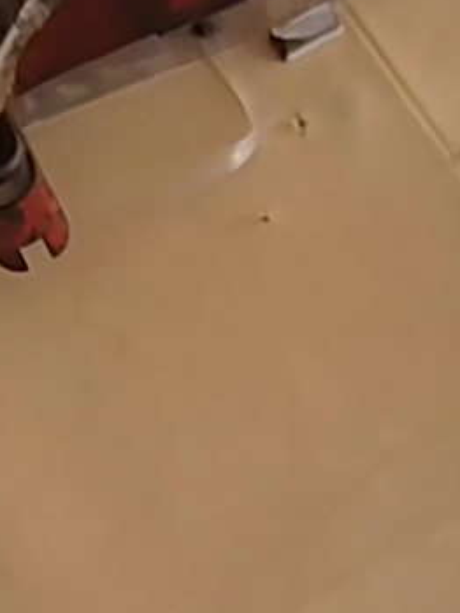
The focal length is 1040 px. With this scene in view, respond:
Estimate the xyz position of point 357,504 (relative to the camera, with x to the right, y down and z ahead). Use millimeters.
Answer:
(39, 61, 322)

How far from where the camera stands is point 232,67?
0.397 m

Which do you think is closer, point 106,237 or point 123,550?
point 123,550

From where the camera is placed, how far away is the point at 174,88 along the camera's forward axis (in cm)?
39.4

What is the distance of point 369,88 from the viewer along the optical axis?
38.7cm

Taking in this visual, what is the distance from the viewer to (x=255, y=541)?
32.0 cm

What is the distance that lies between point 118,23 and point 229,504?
6.45 inches

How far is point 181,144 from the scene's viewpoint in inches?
15.04

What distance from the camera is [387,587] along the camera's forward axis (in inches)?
12.32

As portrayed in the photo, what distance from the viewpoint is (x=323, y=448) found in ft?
1.077

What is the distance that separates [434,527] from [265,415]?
2.45 inches

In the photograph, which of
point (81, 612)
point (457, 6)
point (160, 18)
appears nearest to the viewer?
point (81, 612)

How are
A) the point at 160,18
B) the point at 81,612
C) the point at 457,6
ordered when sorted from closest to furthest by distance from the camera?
the point at 81,612 → the point at 160,18 → the point at 457,6

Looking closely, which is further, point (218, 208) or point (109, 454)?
point (218, 208)

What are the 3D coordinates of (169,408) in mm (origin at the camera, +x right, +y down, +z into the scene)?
(-19, 32, 337)

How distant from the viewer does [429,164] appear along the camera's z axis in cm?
37.1

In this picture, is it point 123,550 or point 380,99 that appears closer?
point 123,550

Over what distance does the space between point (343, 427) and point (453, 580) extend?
0.056m

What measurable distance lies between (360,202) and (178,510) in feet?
0.406

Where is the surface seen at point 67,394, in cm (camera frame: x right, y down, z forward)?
(-5.3, 2.8, 34.3)

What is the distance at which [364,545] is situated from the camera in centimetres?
31.7

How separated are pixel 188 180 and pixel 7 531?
0.443 feet

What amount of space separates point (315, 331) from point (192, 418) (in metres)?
0.049
